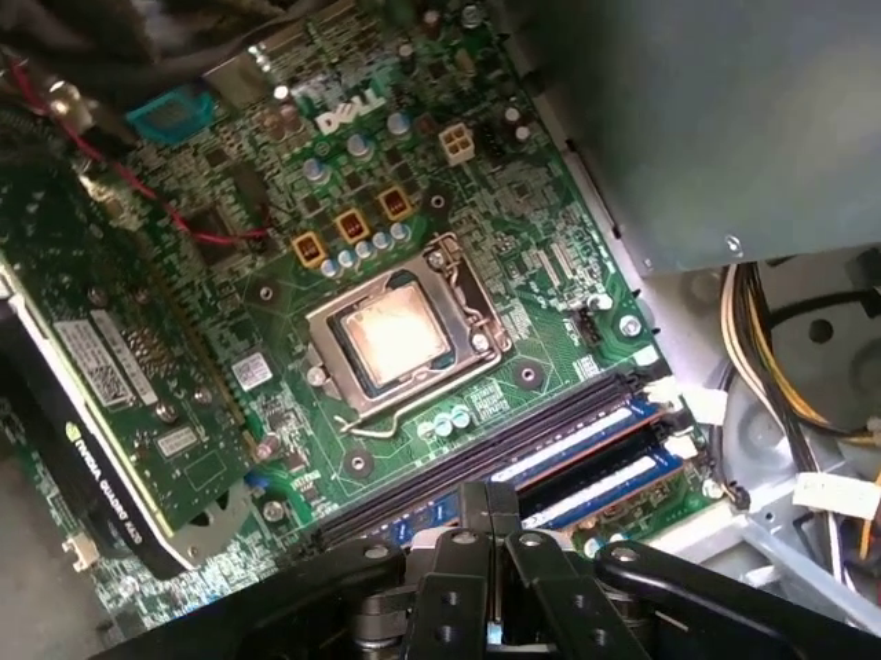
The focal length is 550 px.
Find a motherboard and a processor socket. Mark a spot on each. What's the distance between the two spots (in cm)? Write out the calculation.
Motherboard: pixel (362, 308), depth ≈ 20.6 cm
Processor socket: pixel (417, 330), depth ≈ 20.6 cm
Gap across the image ≈ 2.2 cm
Depth gap = 20.6 − 20.6 = 0.0 cm
Total distance = √(gap across the image² + depth gap²) = √(2.2² + 0.0²) = 2.2 cm
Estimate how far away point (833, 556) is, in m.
0.20
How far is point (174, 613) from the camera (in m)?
0.22
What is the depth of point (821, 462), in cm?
21.6
